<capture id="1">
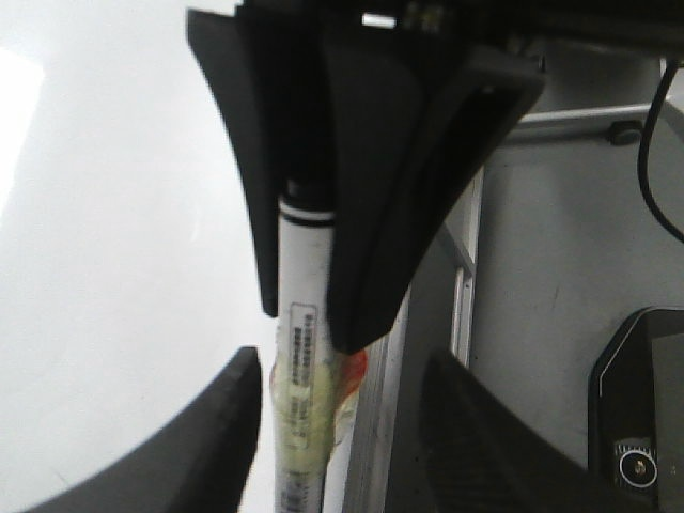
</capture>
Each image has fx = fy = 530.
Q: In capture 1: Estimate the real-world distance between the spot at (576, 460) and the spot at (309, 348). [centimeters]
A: about 98.2cm
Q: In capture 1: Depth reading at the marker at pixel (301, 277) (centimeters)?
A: about 10.7cm
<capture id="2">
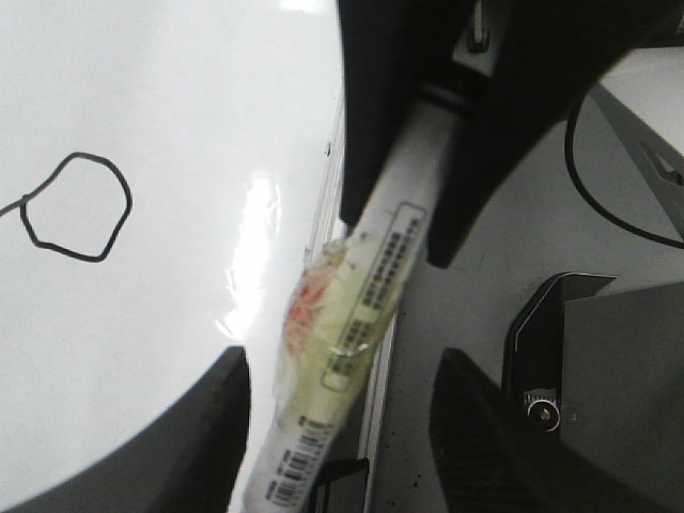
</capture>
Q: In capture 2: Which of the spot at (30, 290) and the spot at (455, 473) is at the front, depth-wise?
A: the spot at (455, 473)
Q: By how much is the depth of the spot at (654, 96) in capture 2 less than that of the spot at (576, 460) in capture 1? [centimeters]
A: 57.9cm
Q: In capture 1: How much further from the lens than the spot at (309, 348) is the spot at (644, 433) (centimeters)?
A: about 71.4cm
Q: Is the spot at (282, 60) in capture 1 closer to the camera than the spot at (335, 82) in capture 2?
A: yes
